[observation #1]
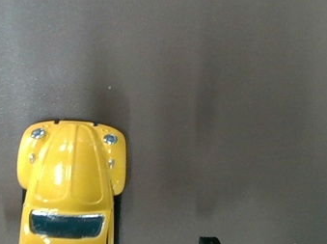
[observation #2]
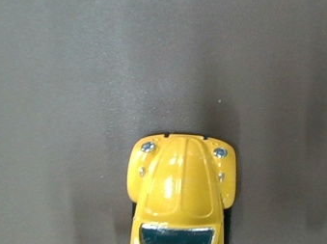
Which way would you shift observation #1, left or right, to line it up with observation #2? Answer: Right
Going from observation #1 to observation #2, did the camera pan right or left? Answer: Left
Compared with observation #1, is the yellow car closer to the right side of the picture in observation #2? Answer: Yes
